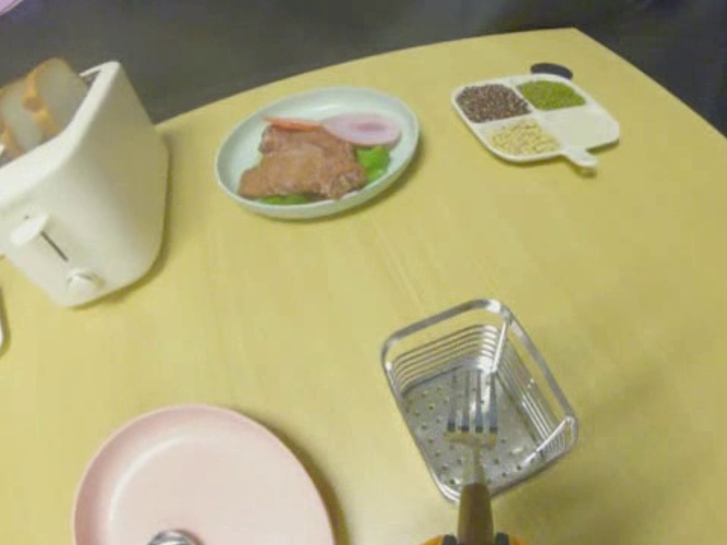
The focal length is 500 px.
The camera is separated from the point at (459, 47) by 69 cm.
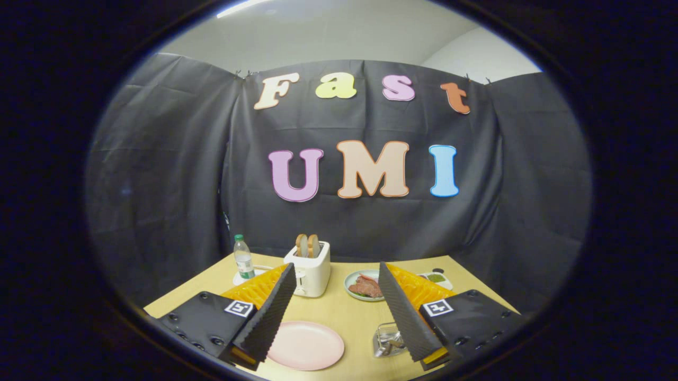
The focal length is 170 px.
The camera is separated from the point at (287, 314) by 39 cm.
